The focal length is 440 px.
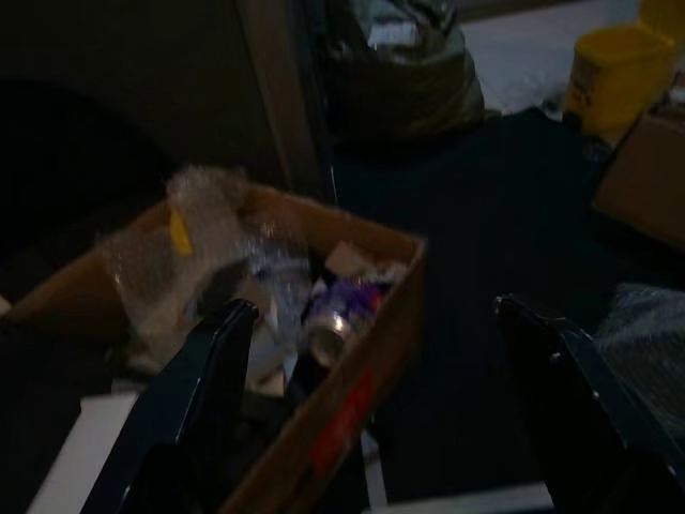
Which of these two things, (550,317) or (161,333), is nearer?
(550,317)

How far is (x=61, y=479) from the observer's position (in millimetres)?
287

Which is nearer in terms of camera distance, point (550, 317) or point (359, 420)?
point (550, 317)

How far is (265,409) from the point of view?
14.31 inches

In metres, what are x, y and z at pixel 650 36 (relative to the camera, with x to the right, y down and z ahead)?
(0.868, -0.626, 1.250)

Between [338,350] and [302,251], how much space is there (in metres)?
0.14

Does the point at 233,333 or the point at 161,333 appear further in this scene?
the point at 161,333

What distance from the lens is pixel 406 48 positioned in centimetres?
123.1

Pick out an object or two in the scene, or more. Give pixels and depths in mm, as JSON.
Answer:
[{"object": "cluttered cardboard box", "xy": [353, 396], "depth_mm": 400}]

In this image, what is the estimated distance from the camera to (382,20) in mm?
1229

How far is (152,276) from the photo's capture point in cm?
48.9

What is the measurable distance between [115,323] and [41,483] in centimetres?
21.3

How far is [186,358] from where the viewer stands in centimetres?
8.2

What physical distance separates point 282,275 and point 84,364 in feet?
0.65

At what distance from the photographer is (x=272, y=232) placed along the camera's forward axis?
0.51 meters

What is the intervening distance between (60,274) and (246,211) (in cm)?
20.9

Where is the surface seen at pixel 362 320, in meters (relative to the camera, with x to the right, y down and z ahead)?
(0.016, 0.059, 0.411)

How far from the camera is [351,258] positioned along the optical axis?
1.585ft
